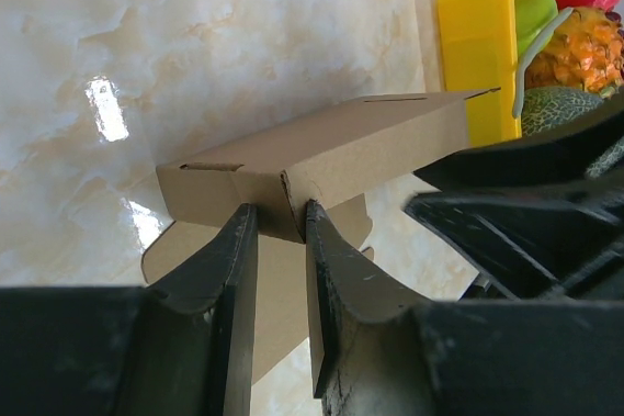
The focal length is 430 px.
With the gripper held still, toward which side of the image should the yellow tray at (476, 13) be moved to come in line with it?

left

Tell me whether the box at (328, 156) is left or right of the yellow tray at (476, 13) in the image.

left

moving the gripper 500 mm forward: do the fingertips end up short of the yellow tray at (476, 13)?

No.

To head to the yellow tray at (476, 13), should the box at (328, 156) move down or up in the image?

up

Will moving the gripper forward by 30 mm undershoot the box at (328, 156) at the fingertips?

No.

